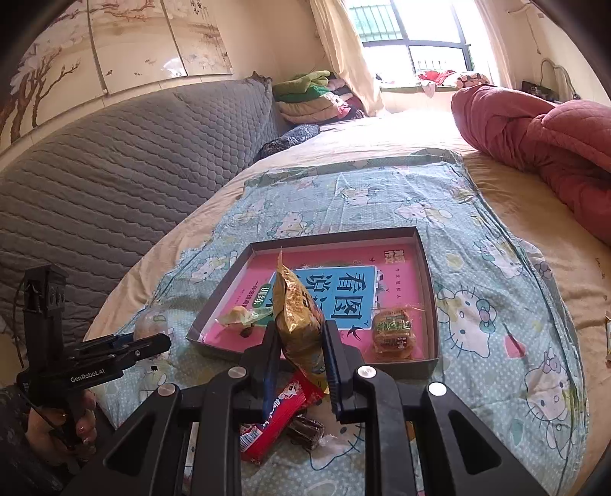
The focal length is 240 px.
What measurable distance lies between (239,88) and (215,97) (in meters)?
0.303

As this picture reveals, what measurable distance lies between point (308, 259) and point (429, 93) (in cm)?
282.0

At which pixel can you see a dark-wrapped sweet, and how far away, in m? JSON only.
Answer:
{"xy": [305, 429], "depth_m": 0.171}

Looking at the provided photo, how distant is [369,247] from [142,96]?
105.3 centimetres

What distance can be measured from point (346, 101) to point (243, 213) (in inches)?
72.28

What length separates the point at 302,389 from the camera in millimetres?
207

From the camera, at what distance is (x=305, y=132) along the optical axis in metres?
1.277

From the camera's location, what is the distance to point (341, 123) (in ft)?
4.786

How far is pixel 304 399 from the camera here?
199 millimetres

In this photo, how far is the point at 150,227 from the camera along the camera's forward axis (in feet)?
2.163

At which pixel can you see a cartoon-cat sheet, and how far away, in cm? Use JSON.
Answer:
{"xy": [477, 267], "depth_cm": 27.0}

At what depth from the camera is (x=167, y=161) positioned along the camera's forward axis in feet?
2.382

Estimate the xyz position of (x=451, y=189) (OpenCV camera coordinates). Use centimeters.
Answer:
(34.3, -18.1, 44.2)

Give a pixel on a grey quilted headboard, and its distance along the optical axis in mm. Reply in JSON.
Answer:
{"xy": [114, 171], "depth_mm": 531}

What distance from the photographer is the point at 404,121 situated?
1.096m

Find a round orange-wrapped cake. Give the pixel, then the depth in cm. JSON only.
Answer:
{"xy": [393, 332], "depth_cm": 20.8}

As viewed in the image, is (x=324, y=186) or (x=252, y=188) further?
(x=252, y=188)

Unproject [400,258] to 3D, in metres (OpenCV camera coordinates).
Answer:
(0.145, -0.014, 0.329)

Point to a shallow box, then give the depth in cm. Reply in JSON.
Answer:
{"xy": [427, 275], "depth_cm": 25.9}

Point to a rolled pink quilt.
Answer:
(542, 133)

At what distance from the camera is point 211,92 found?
95.2 centimetres

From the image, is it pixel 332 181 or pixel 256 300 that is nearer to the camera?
pixel 256 300

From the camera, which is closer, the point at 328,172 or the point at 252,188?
the point at 328,172
